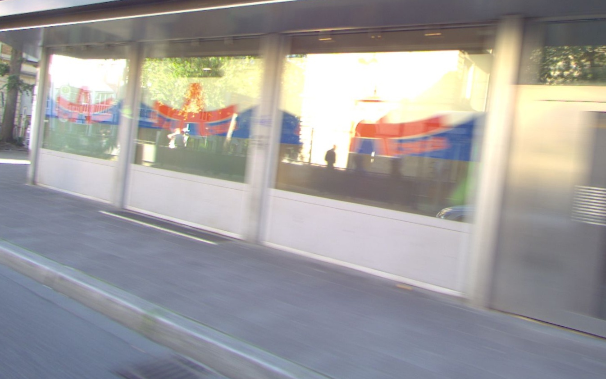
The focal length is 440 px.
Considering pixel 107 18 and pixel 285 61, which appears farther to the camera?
pixel 107 18

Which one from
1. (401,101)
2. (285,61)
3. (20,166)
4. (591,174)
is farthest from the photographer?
(20,166)

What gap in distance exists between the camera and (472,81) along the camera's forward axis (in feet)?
15.5

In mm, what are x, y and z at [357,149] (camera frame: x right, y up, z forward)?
(708, 488, 5620)

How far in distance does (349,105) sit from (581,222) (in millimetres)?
3000

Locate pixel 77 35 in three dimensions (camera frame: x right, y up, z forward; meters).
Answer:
(-4.09, 2.72, 8.55)

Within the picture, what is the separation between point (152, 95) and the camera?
8282 millimetres

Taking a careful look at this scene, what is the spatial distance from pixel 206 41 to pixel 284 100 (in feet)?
6.68

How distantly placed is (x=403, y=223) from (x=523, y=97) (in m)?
1.90

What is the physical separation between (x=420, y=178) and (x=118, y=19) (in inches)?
201

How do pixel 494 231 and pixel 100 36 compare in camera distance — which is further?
pixel 100 36

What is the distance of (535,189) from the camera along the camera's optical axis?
14.0 feet

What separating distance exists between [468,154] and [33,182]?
9622 mm

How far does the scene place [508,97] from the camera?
4.36m

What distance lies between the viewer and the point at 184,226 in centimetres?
751

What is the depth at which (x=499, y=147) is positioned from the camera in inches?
172

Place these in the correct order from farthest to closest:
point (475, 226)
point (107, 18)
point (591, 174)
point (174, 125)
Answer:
point (174, 125) → point (107, 18) → point (475, 226) → point (591, 174)

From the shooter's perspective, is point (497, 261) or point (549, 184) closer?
point (549, 184)

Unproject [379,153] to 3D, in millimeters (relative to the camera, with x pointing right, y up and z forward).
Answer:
(941, 427, 5377)

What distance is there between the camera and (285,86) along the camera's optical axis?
21.1 feet

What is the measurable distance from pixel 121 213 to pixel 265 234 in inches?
121

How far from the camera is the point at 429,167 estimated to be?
500 centimetres

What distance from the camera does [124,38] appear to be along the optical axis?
8151 millimetres
